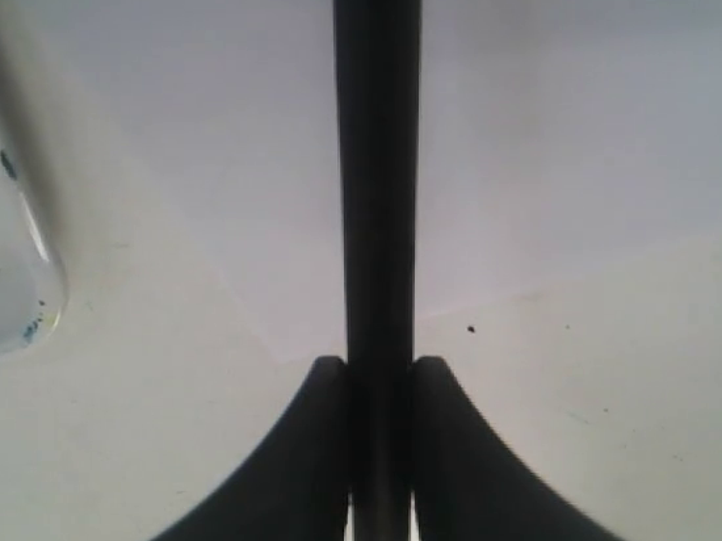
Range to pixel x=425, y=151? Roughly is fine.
I'd estimate 5 in.
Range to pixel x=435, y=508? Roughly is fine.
I'd estimate 3 in.
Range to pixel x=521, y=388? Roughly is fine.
I'd estimate 7 in.
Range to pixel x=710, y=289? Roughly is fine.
I'd estimate 6 in.
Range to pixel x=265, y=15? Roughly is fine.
I'd estimate 5 in.
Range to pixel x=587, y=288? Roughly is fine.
I'd estimate 6 in.
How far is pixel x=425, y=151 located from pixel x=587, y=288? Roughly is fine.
That's roughly 2 in.
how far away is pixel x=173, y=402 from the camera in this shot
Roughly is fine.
7 in, roughly.
